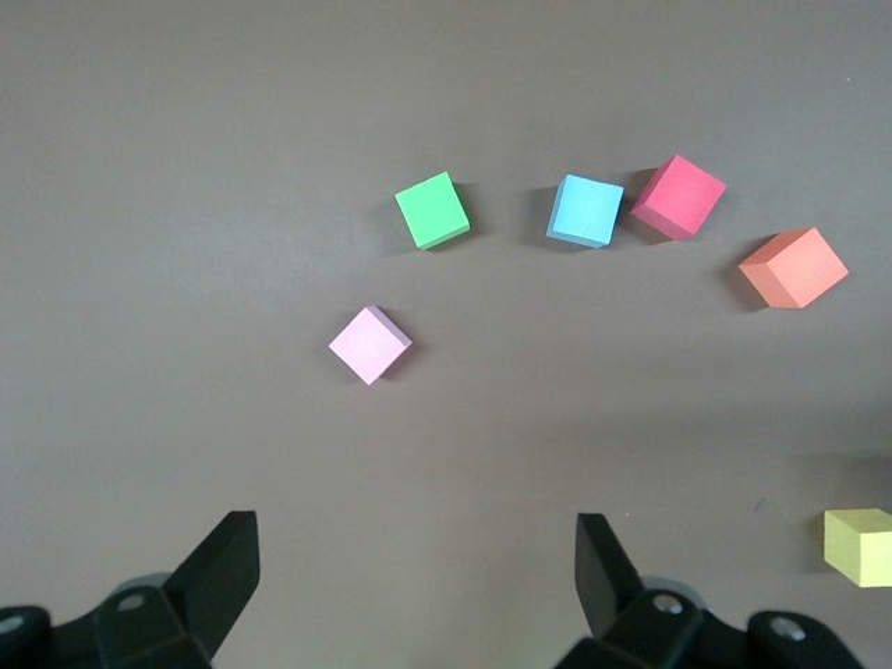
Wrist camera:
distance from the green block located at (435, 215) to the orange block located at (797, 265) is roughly 37.8 cm
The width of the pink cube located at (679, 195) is 6.9 cm.
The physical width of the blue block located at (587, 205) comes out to 6.4 cm.
